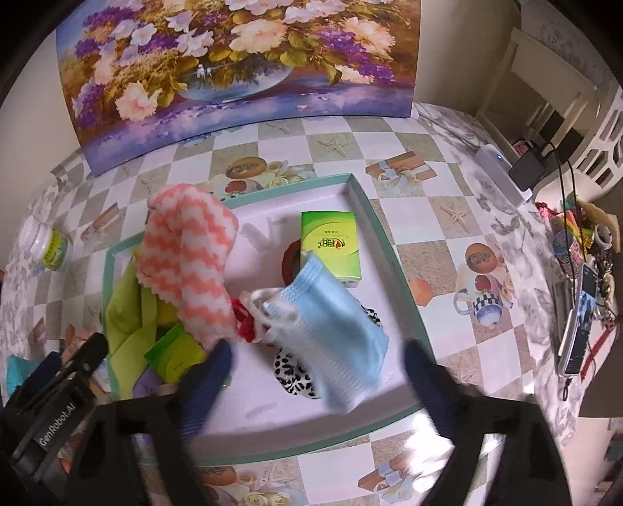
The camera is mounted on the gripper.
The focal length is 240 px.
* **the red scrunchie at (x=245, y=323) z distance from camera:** 16cm.
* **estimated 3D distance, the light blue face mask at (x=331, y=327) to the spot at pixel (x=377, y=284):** 9cm.
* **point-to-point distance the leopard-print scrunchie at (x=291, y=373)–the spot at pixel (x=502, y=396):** 24cm.
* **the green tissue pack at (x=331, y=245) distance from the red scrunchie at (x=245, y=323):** 9cm.
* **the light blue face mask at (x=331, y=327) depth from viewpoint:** 15cm.
